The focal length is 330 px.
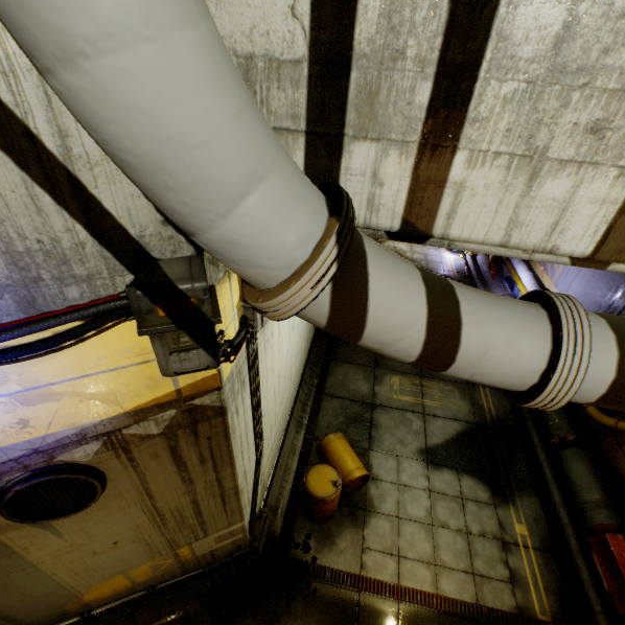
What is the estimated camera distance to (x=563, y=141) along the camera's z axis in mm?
1550

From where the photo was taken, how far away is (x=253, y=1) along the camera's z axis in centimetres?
149

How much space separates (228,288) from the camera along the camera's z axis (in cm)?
309

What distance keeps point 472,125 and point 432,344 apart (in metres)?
1.06

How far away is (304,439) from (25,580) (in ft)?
19.1

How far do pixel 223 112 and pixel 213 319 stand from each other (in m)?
1.57

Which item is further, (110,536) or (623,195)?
(110,536)

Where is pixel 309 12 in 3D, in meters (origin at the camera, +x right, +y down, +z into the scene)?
(-0.01, -1.30, 1.47)

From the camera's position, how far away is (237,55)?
5.30 ft

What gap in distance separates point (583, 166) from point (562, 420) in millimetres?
9710

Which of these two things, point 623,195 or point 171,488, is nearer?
point 623,195

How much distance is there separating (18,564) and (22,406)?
254 cm

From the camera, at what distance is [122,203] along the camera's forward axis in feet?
6.81

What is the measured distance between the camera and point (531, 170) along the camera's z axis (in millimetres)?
1645

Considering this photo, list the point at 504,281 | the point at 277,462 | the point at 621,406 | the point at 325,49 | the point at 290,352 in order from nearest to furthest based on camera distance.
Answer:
the point at 325,49 < the point at 621,406 < the point at 290,352 < the point at 277,462 < the point at 504,281

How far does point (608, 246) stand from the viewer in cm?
178

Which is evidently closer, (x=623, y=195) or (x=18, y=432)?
(x=623, y=195)

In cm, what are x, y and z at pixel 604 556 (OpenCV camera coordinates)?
(583, 487, 654)

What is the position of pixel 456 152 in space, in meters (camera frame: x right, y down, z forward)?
(0.72, -0.80, 1.66)

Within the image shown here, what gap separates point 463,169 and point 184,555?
20.9ft

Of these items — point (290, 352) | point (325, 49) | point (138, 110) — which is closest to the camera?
point (138, 110)

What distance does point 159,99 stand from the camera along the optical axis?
880 millimetres

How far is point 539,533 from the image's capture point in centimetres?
731
